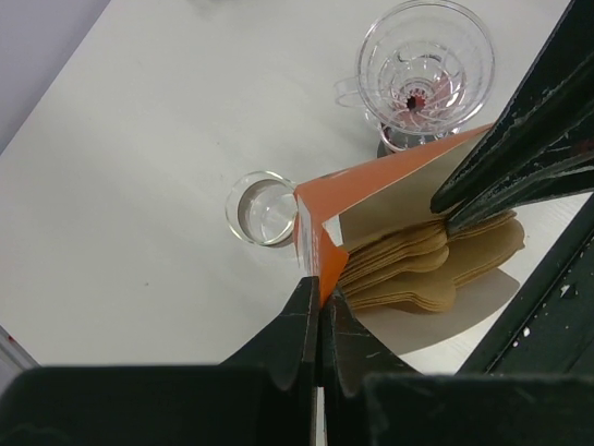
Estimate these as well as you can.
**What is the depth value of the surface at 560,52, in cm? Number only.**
11.6

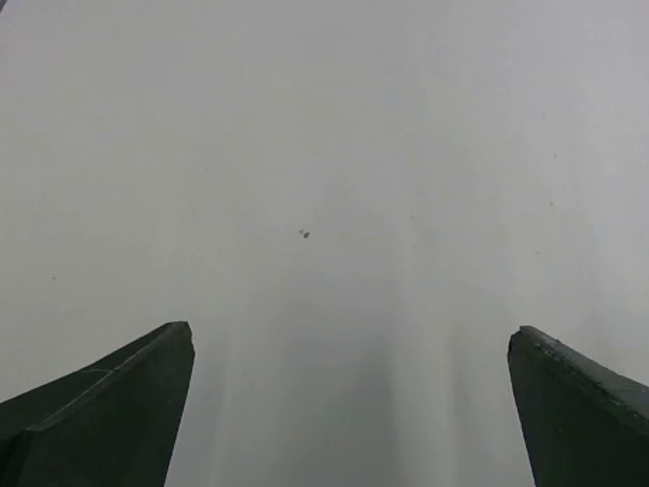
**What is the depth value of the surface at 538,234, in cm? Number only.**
24.0

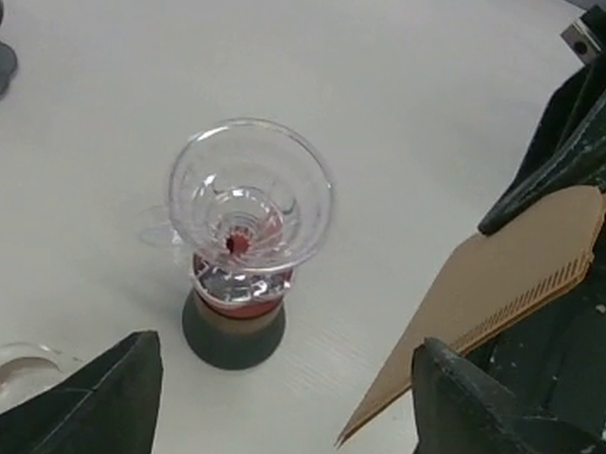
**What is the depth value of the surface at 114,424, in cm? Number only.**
10.9

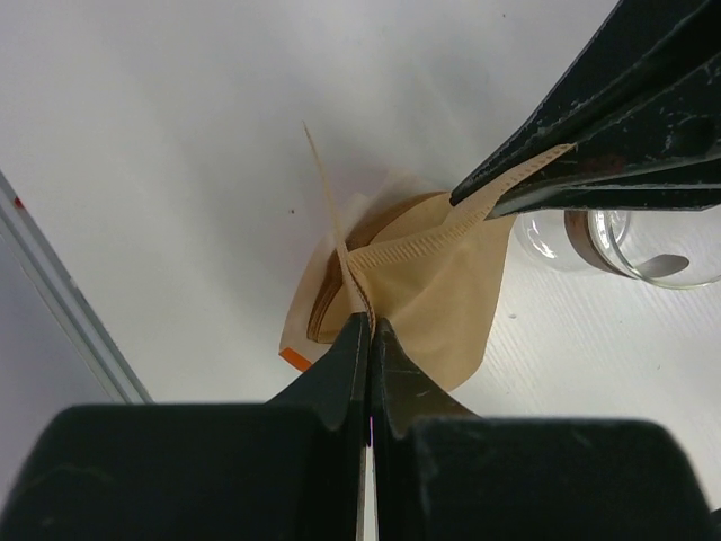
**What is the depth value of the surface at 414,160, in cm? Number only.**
33.5

